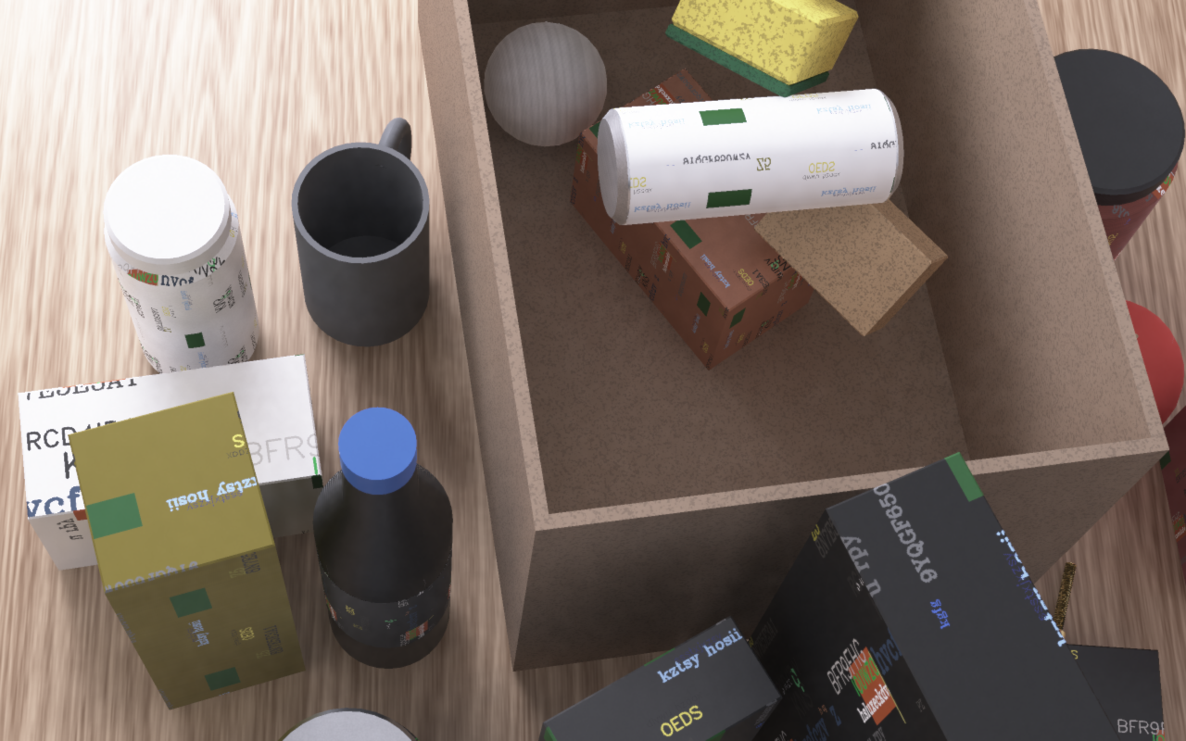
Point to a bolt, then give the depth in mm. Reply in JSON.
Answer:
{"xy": [1064, 596], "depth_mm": 963}

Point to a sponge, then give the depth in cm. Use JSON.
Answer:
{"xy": [767, 38], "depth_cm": 86.0}

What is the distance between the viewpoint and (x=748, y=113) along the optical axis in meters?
0.853

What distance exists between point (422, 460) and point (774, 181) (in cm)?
24.6

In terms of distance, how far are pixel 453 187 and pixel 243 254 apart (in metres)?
0.114

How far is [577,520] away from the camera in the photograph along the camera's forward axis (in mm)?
734

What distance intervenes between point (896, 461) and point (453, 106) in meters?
0.300

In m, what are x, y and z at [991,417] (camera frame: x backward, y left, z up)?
(-0.952, -0.201, -0.024)

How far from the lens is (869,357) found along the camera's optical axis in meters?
1.012

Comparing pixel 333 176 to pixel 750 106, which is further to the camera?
pixel 333 176

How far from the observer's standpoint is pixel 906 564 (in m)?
0.654

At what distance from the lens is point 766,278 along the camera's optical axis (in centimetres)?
94.1

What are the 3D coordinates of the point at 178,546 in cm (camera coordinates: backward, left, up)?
(-73.9, 16.2, -6.9)

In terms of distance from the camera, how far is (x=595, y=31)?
1079 millimetres

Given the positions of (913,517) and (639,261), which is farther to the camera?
(639,261)

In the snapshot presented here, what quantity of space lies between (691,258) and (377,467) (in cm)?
27.1

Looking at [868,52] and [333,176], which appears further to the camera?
[868,52]

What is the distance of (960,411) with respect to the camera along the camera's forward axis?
3.279 feet

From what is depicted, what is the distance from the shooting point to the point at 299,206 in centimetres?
92.6
